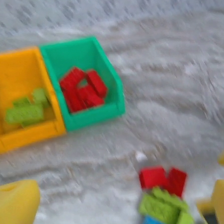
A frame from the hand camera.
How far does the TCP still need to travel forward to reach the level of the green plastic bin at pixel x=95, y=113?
Close to 10.7 inches.
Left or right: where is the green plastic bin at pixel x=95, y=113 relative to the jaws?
My answer: left.
